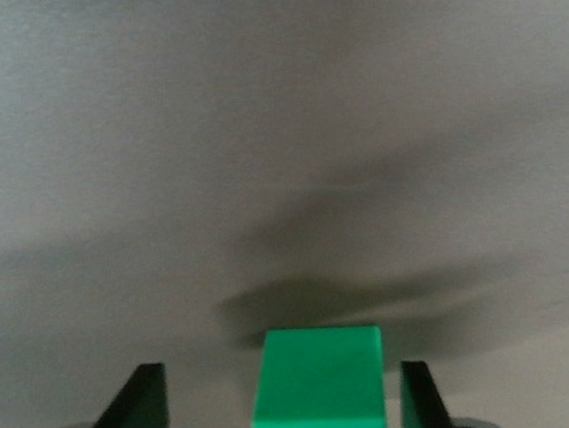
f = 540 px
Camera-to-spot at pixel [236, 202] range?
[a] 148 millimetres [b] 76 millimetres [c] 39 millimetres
a
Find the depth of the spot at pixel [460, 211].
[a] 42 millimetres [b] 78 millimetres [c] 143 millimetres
c
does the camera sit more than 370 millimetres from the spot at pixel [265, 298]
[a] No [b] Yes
a
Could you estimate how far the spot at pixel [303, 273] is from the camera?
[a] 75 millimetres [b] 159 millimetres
b
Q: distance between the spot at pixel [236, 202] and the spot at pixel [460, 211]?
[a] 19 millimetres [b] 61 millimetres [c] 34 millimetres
b
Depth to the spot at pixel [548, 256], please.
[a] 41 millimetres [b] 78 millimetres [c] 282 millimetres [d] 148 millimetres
d
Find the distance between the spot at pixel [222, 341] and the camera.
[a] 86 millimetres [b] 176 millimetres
b
